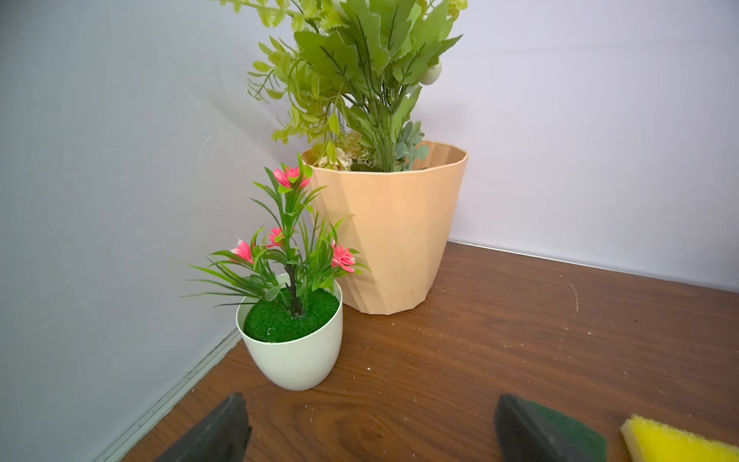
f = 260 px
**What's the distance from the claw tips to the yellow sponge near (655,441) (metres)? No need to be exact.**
Approx. 0.27 m.

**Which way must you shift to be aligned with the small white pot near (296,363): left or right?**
Left.

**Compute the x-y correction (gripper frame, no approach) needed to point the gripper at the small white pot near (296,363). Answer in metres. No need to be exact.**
Left 0.06 m, then down 0.10 m.

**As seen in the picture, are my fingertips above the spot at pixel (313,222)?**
No.

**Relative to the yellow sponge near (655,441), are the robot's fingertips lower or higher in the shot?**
Higher.

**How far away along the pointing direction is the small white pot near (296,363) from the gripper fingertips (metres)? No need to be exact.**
Approx. 0.10 m.

